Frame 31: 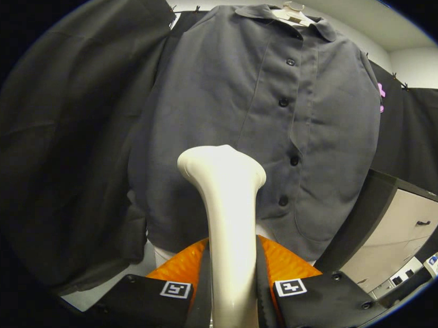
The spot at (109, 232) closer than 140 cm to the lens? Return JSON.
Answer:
{"result": true}
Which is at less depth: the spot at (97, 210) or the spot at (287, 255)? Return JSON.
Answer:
{"result": "spot at (287, 255)"}
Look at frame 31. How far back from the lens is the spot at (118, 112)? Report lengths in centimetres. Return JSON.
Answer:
{"result_cm": 71.0}
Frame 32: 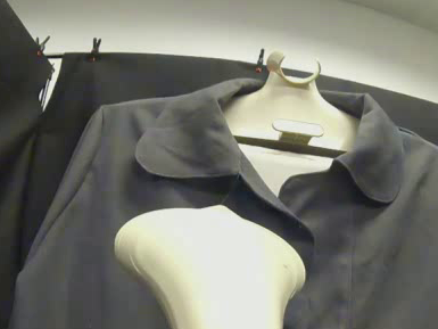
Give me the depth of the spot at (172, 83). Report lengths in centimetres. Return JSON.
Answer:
{"result_cm": 126.1}
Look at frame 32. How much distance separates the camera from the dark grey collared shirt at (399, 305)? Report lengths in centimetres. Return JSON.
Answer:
{"result_cm": 27.1}
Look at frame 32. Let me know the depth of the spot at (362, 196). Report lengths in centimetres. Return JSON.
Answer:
{"result_cm": 32.0}
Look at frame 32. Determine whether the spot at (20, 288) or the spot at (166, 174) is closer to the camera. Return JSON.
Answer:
{"result": "spot at (20, 288)"}
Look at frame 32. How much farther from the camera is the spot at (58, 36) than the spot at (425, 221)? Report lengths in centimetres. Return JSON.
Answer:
{"result_cm": 191.8}
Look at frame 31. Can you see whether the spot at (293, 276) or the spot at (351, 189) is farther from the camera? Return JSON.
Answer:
{"result": "spot at (351, 189)"}
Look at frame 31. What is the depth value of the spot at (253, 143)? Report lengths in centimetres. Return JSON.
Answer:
{"result_cm": 26.2}
